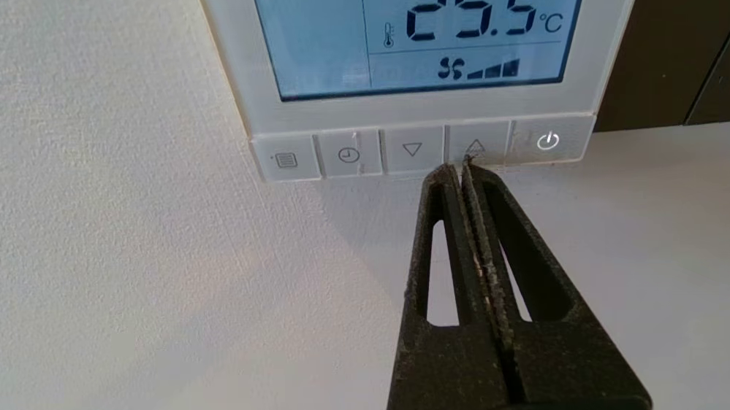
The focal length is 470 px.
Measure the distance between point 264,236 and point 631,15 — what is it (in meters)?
0.124

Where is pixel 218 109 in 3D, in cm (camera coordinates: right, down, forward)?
(-3.9, -2.5, 12.8)

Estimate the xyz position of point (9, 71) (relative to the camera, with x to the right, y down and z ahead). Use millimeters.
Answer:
(-86, -32, 118)

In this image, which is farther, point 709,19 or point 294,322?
point 294,322

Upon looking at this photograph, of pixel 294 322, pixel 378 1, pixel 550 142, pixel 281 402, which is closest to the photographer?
pixel 378 1

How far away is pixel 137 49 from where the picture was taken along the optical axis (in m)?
0.115

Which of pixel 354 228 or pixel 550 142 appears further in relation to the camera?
pixel 354 228

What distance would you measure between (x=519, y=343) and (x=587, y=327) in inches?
0.51

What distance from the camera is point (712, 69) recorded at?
0.108m

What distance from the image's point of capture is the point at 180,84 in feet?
0.401

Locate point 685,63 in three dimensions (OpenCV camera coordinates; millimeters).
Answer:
(76, -34, 106)

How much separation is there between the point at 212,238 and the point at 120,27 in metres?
0.074

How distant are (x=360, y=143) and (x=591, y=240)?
0.109m

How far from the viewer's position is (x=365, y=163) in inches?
4.49

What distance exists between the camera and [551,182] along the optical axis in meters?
0.150

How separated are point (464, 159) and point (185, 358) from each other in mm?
171

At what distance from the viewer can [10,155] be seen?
0.136m

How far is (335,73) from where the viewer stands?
97mm

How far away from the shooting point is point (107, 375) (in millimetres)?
228

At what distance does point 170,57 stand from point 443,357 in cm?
9.4

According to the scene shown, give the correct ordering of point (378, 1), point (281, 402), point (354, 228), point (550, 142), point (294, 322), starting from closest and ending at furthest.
1. point (378, 1)
2. point (550, 142)
3. point (354, 228)
4. point (294, 322)
5. point (281, 402)

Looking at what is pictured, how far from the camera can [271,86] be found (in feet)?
0.324

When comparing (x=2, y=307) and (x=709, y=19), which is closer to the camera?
(x=709, y=19)
